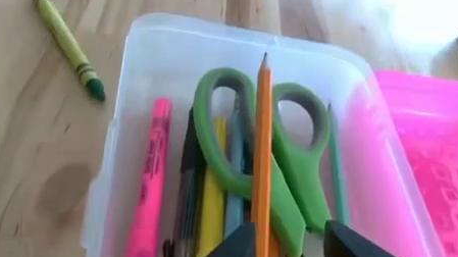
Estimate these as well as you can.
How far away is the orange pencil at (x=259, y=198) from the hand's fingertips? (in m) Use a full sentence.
The distance from the fingertips to the orange pencil at (x=259, y=198) is 0.022 metres.
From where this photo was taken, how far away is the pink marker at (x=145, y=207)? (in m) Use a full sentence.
The distance between the camera and the pink marker at (x=145, y=207) comes out to 0.136 metres.
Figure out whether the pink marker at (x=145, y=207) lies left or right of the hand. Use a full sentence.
To grasp the pink marker at (x=145, y=207), the jaws have to slide left.
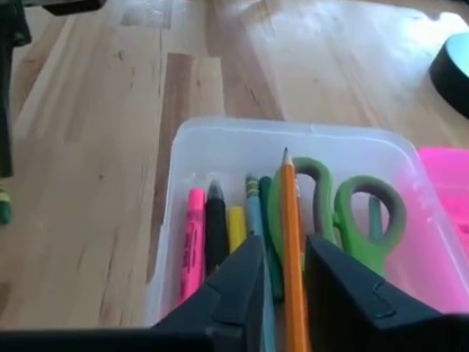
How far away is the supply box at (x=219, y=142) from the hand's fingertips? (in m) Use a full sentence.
The distance from the fingertips to the supply box at (x=219, y=142) is 0.113 metres.
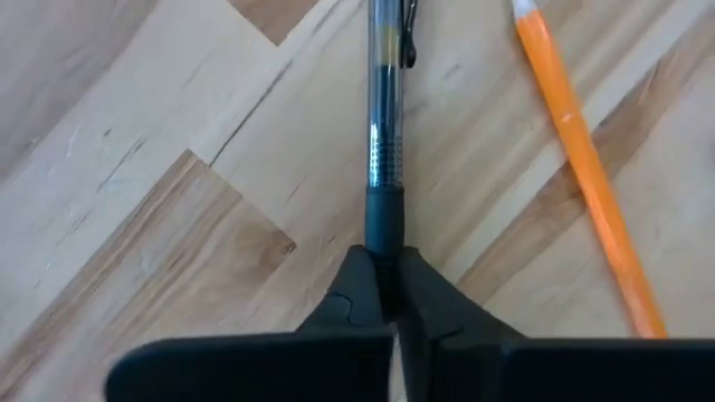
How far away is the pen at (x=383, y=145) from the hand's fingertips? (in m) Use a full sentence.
The distance from the fingertips to the pen at (x=383, y=145) is 0.039 metres.
